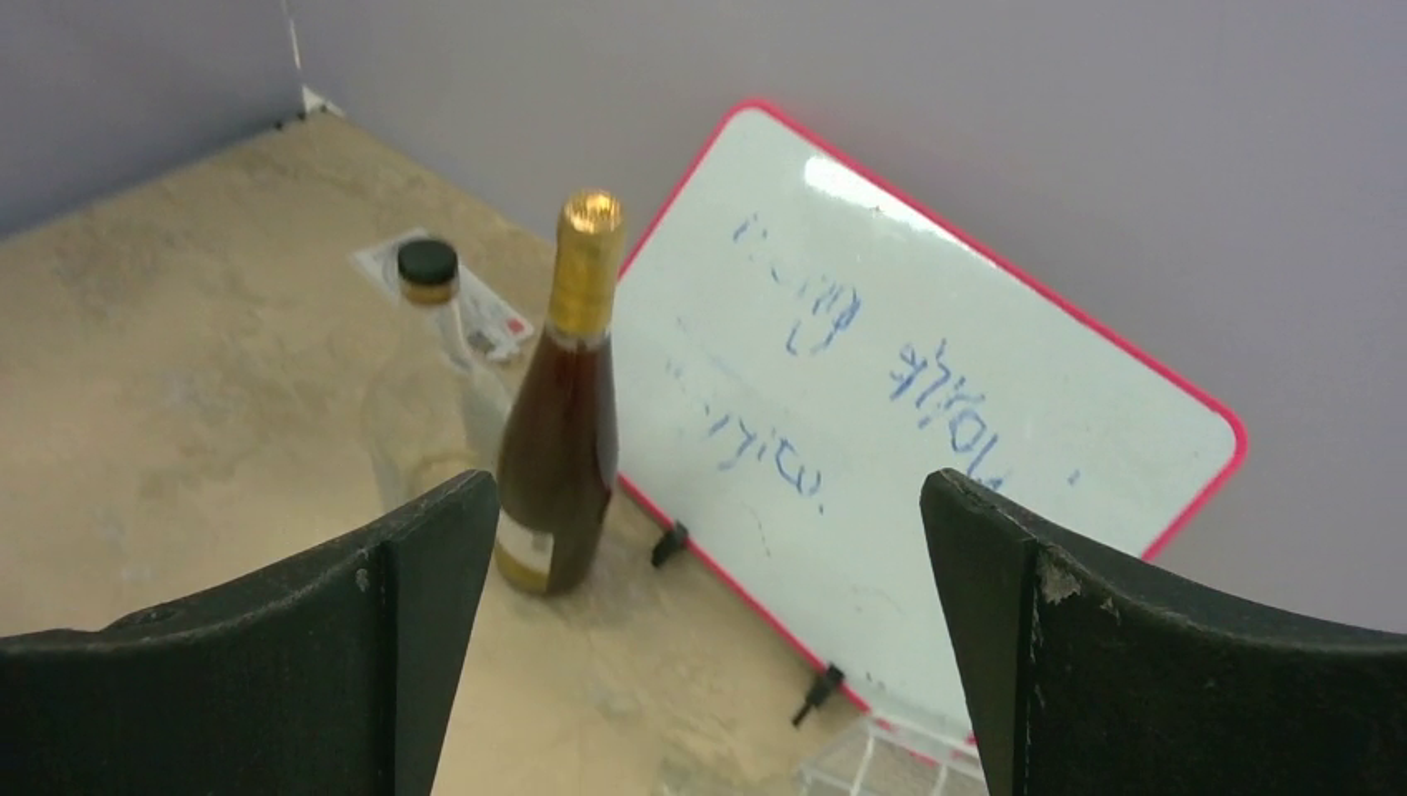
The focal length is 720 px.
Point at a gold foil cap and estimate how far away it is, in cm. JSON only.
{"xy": [593, 214], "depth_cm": 30.1}
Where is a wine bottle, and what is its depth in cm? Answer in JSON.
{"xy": [559, 435], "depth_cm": 38.5}
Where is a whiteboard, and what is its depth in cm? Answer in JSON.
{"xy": [847, 357], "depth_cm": 51.0}
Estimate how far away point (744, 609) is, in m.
0.556
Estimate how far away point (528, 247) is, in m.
0.736
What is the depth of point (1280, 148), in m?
0.410
